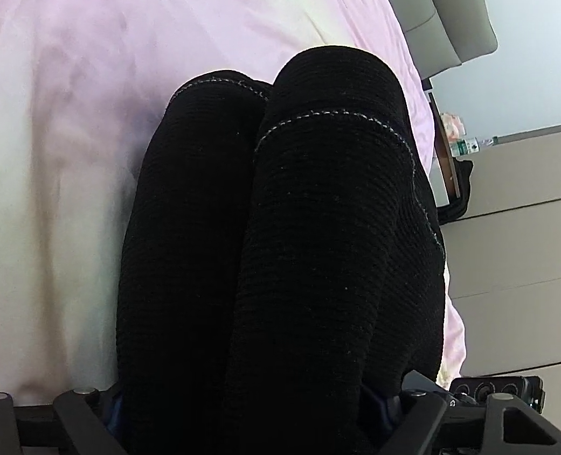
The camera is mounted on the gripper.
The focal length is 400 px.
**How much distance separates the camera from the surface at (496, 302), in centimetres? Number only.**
188.7

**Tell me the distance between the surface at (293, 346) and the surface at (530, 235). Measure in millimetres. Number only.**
2346

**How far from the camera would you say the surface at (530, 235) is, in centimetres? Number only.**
197.0

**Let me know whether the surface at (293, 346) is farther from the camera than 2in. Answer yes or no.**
yes

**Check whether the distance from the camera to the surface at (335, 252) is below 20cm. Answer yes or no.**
yes

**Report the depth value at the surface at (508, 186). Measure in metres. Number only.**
2.182

